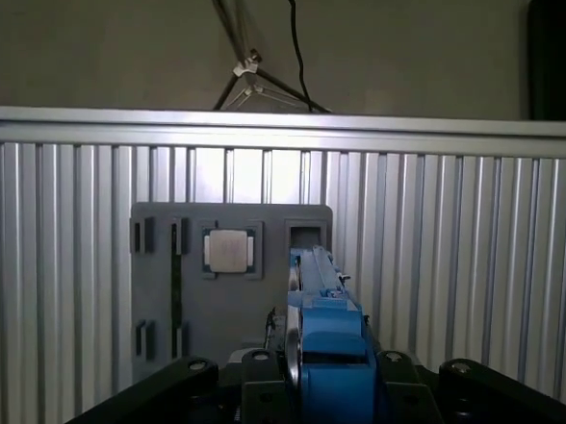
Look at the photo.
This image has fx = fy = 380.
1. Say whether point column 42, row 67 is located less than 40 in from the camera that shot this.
no
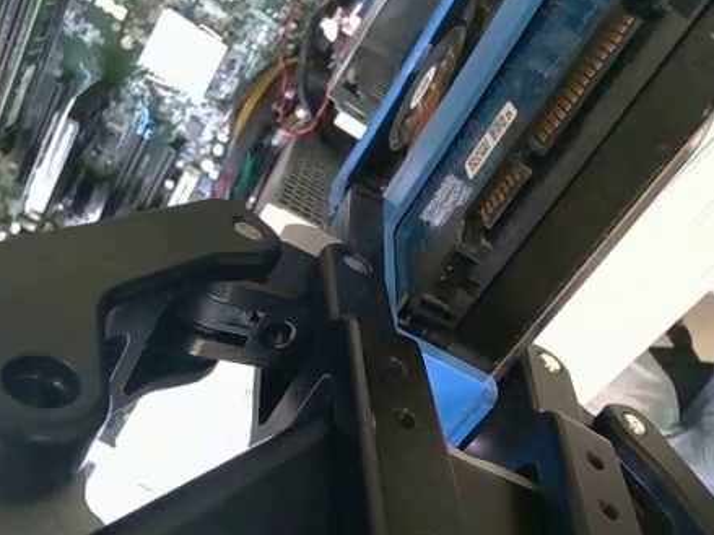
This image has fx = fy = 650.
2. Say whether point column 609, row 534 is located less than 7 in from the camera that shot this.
yes
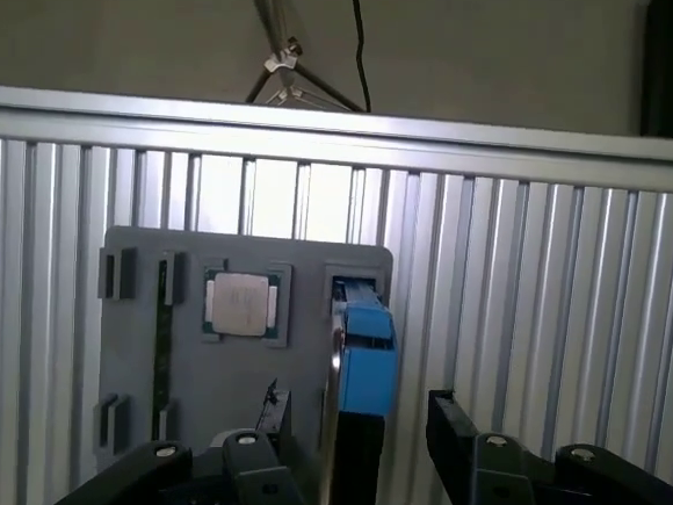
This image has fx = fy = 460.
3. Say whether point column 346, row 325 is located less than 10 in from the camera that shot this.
yes
